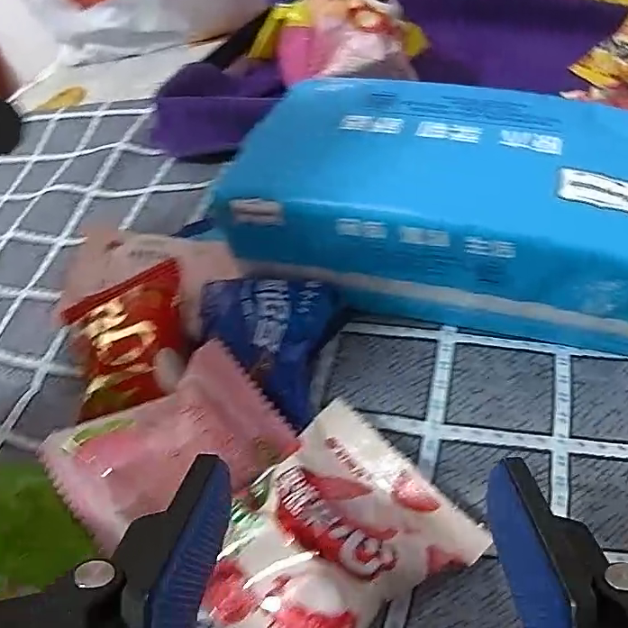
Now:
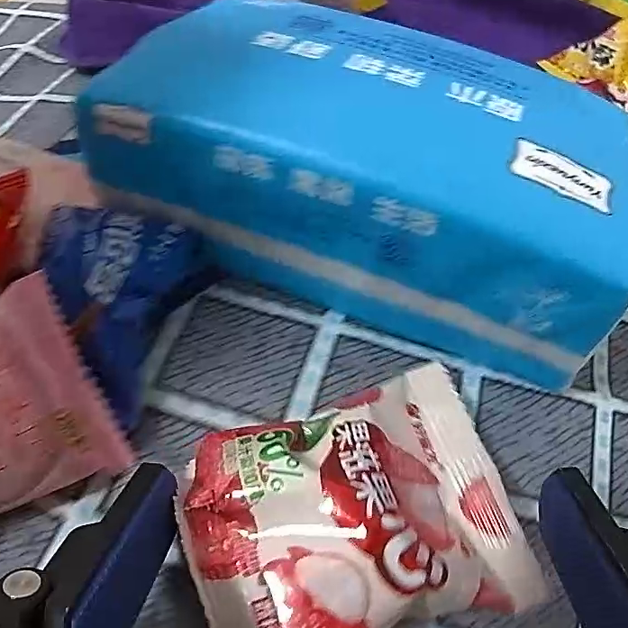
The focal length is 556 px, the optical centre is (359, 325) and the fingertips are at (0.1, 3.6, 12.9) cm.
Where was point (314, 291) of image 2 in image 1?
[430, 313]
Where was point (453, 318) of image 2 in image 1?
[540, 315]
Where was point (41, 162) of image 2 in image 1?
[184, 248]
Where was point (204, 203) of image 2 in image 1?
[333, 261]
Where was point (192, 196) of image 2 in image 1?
[322, 258]
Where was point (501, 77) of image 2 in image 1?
[539, 116]
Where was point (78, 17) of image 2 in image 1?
[167, 115]
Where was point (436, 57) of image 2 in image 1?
[485, 110]
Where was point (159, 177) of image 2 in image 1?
[293, 248]
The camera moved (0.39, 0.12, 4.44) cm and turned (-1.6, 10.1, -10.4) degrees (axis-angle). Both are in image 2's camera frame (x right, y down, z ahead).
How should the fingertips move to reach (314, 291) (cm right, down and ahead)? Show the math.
Same point in image 1: (430, 313)
Lens distortion: small
Corrected for the turn = (430, 313) rotated by (1.6, -10.1, 10.4) degrees = (335, 302)
Parallax in x = 335 - 314 = 21 px
Pixels from centre = 335 - 359 = -24 px
Depth = (focal length * move right - pixels from centre * move ahead) / parallax = (556 * 0.39 - (-24) * 4.44) / 21 = (216.84 - (-106.56)) / 21 = 323.4 / 21 = 15.4 cm
Right of the camera = (x - centre x) * depth / focal length = (314 - 359) * 15.4 / 556 = -1.2 cm
Down from the camera = (y - centre y) * depth / focal length = (291 - 325) * 15.4 / 556 = -0.9 cm
From the fingertips = (right, down, depth) - fingertips = (-1.2, -0.9, 15.4) - (0.1, 3.6, 12.9) = (-1.3, -4.5, 2.5) cm
Is that point where the fingertips would close? no
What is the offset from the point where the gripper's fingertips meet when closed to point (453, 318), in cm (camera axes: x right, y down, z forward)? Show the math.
Same point in image 1: (540, 315)
Lens distortion: too large to triangulate
Estimated depth: about 14.4 cm
Right of the camera = (x - centre x) * depth / focal length = (453 - 359) * 14.4 / 556 = 2.4 cm
Down from the camera = (y - centre y) * depth / focal length = (318 - 325) * 14.4 / 556 = -0.2 cm
From the fingertips = (right, down, depth) - fingertips = (2.4, -0.2, 14.4) - (0.1, 3.6, 12.9) = (2.3, -3.8, 1.5) cm
Is that point where the fingertips would close? no
